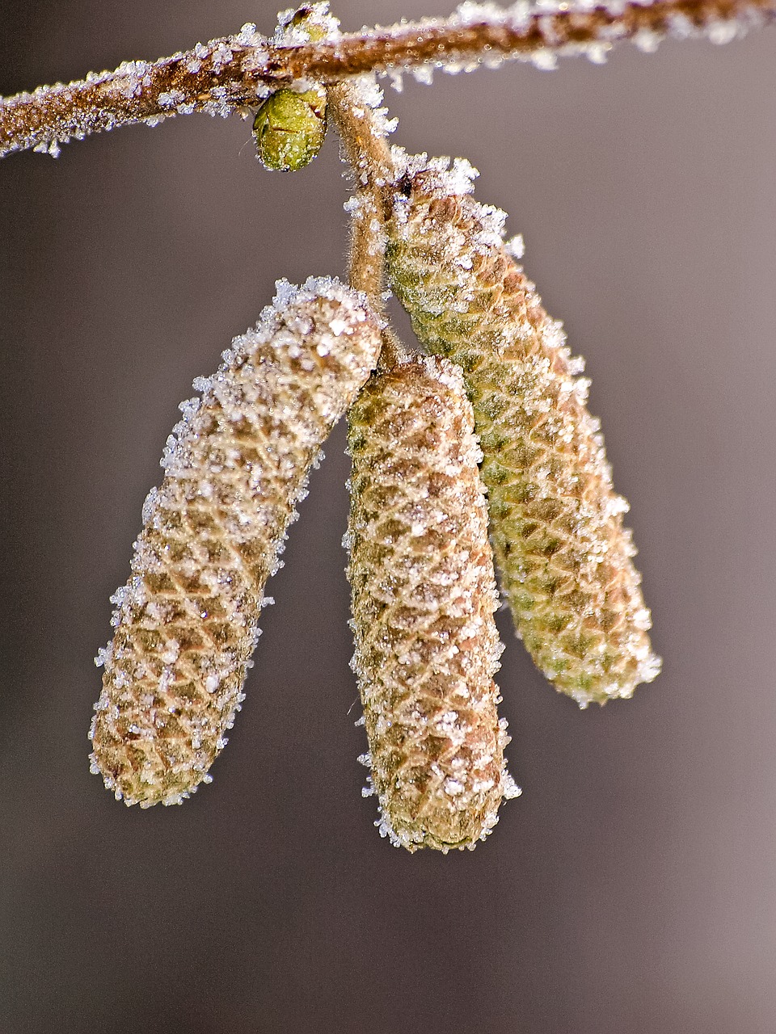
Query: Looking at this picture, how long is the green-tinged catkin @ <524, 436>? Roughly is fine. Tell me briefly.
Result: Probably 1 in.
